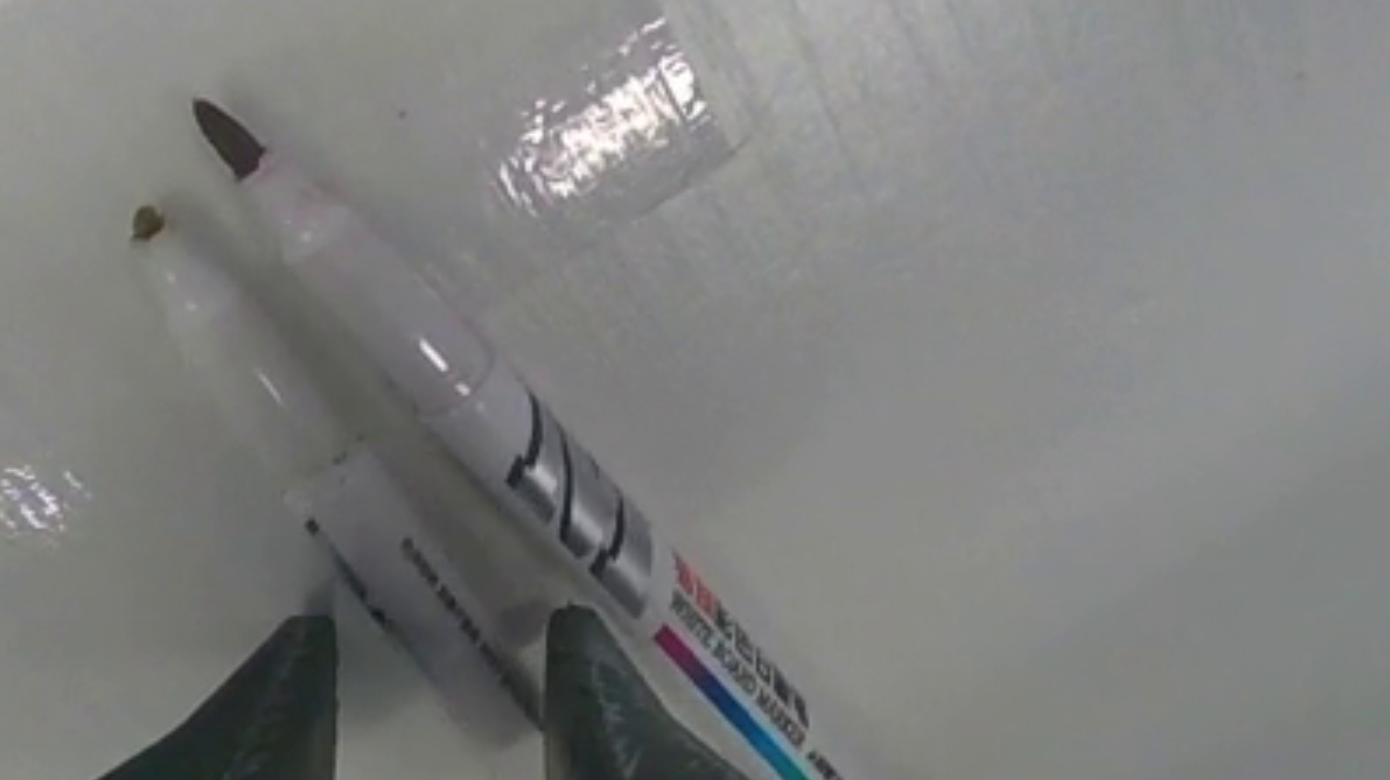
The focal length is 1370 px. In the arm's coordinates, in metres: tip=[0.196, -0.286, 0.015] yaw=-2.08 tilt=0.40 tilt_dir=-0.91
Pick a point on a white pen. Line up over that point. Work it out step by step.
White pen: pixel (470, 396)
Spot straight below the gripper: (439, 636)
Gap right in the picture: about 0.003 m
Gap up in the picture: about 0.029 m
Picture right, in the arm's axes = (cos(yaw), sin(yaw)) = (cos(-2.08), sin(-2.08)) = (-0.487, -0.873)
Picture up, in the arm's axes = (-sin(yaw), cos(yaw)) = (0.873, -0.487)
Move = gap right * picture right + gap up * picture up = 0.003 * (-0.487, -0.873) + 0.029 * (0.873, -0.487) = (0.024, -0.017) m
Goal = tip + move = (0.196, -0.286) + (0.024, -0.017) = (0.220, -0.303) m
Distance to move = sqrt(0.024^2 + (-0.017)^2) = 0.029 m
Lined up before the move (within 0.02 m)? 0.029 >= 0.02, so no
